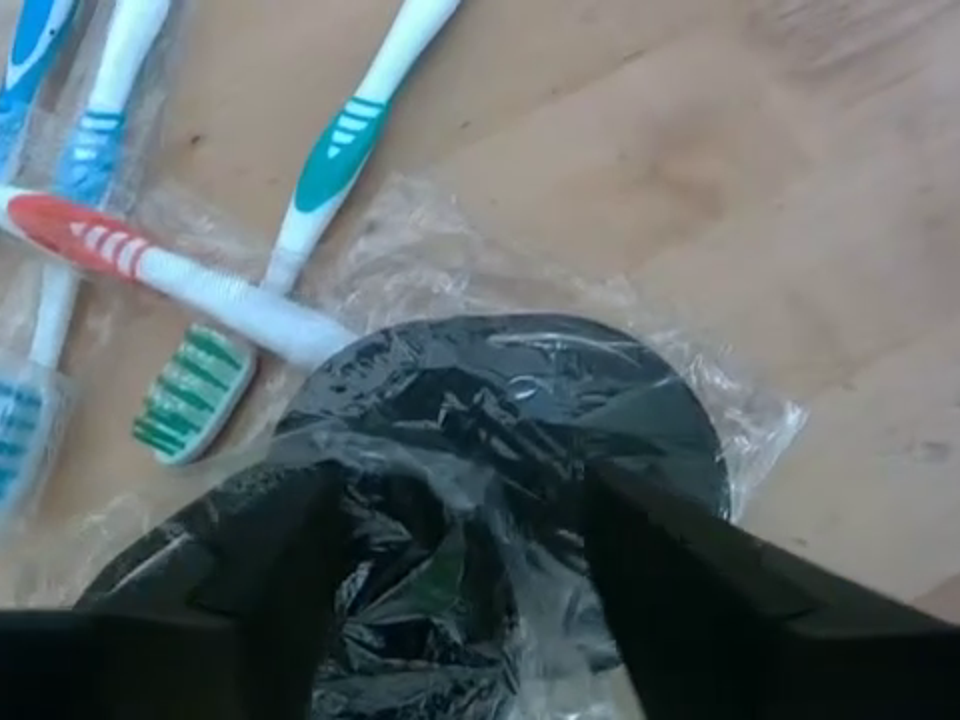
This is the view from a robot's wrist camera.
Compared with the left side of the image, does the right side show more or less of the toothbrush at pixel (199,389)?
less
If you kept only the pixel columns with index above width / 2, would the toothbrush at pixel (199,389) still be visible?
no
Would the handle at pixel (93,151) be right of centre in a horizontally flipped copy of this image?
yes
